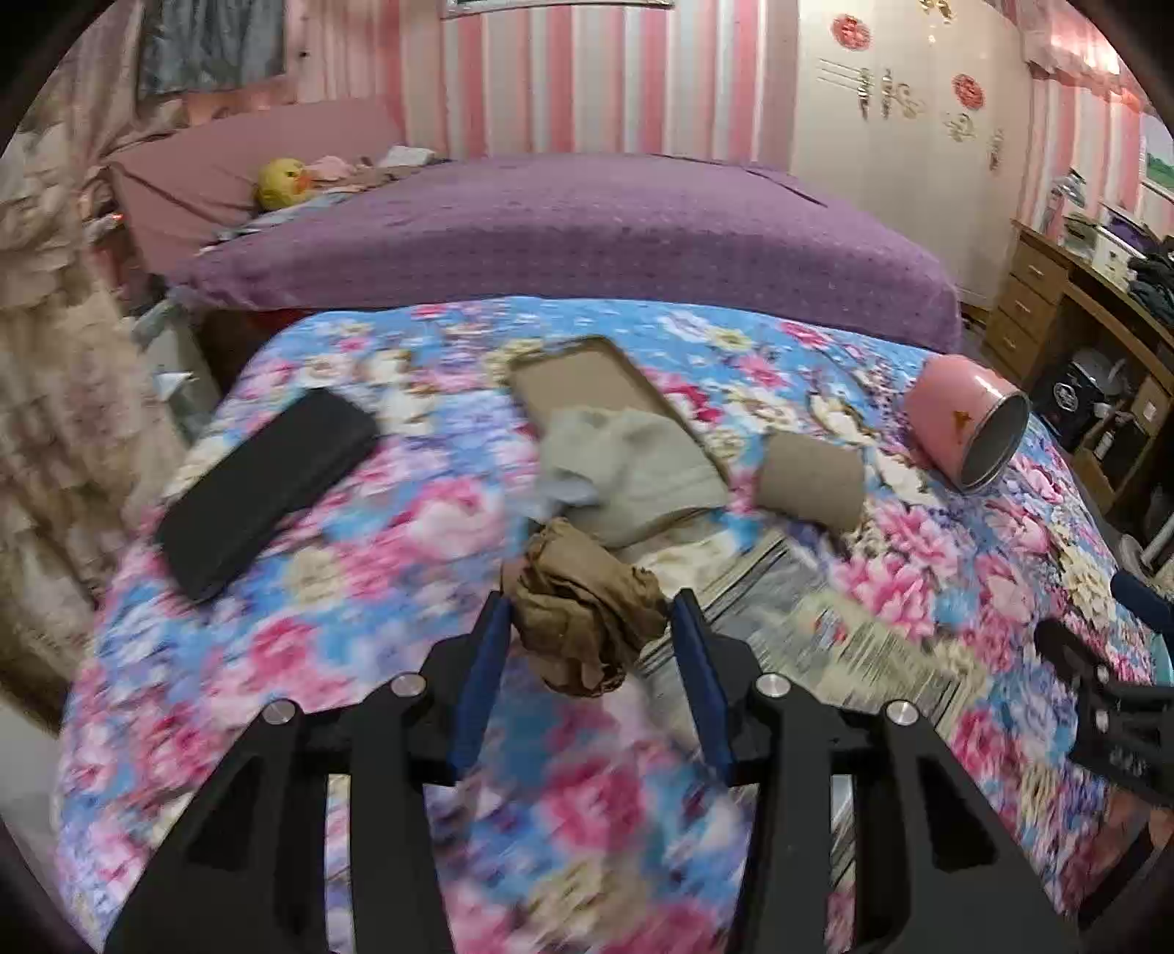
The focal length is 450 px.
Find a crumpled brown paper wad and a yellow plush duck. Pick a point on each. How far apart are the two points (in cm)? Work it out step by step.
Crumpled brown paper wad: pixel (584, 610), depth ≈ 12.0 cm
Yellow plush duck: pixel (279, 182), depth ≈ 109.1 cm
Offset in the image plane ≈ 160.3 cm
Depth offset = 109.1 - 12.0 = 97.1 cm
Total distance = sqrt(offset in the image plane^2 + depth offset^2) = sqrt(160.3^2 + 97.1^2) = 187.4 cm
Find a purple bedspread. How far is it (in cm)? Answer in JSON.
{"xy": [588, 235], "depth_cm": 75.6}
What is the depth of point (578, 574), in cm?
12.5
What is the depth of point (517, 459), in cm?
23.1
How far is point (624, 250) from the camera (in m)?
0.77
